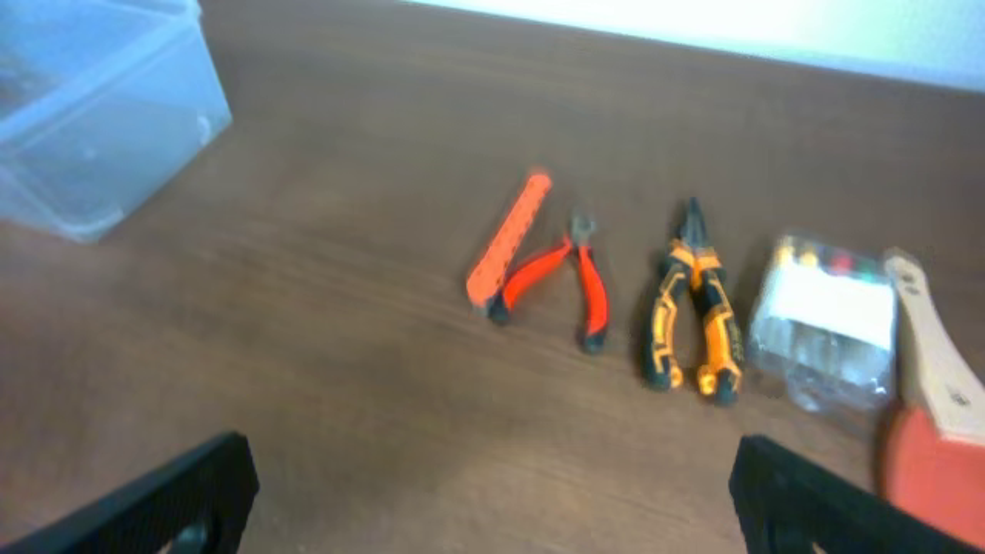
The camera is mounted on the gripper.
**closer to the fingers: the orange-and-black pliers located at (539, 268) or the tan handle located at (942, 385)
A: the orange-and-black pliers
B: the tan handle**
A

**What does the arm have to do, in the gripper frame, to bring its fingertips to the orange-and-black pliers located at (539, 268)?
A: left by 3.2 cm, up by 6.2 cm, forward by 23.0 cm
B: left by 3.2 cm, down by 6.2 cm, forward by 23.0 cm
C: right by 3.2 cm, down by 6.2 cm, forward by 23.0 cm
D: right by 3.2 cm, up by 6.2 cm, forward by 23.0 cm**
C

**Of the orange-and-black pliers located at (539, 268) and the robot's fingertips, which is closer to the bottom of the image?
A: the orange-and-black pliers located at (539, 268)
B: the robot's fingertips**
B

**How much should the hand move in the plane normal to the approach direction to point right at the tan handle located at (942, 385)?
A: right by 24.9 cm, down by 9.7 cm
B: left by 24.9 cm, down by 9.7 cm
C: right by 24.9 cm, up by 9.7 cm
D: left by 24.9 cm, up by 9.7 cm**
A

